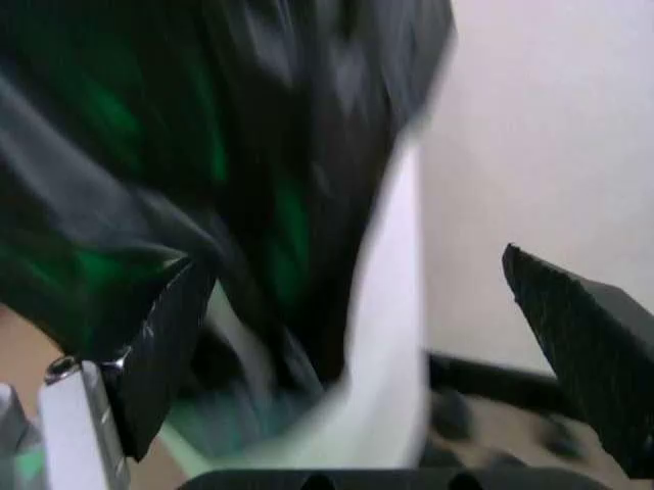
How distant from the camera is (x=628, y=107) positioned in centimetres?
33.4

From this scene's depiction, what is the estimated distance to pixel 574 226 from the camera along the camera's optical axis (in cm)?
38.2

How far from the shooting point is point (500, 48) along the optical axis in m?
0.356

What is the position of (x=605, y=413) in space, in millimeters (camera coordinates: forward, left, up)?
(80, -70, -31)

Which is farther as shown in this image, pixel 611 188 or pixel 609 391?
pixel 611 188

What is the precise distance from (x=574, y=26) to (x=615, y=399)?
370 millimetres

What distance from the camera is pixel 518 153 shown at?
0.380 meters

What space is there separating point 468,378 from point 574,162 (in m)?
0.260

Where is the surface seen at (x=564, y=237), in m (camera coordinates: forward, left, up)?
(0.390, -0.293, 0.008)

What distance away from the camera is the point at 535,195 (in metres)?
0.387

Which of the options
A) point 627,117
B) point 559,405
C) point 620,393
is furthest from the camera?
point 559,405

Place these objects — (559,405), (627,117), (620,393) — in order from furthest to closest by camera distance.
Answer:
(559,405) → (627,117) → (620,393)

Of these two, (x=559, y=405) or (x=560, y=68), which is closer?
(x=560, y=68)

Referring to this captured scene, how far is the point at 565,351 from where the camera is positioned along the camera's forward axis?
0.303 feet

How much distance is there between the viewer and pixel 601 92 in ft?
1.107

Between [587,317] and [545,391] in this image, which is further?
[545,391]

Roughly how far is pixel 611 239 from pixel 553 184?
0.081 m

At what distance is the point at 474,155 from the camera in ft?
1.302

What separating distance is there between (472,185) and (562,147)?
0.096 m

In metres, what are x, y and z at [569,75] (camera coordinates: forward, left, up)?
(0.342, -0.263, 0.135)

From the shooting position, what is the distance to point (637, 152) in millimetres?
342

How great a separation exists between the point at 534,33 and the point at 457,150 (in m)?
0.116

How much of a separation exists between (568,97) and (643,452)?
374 mm
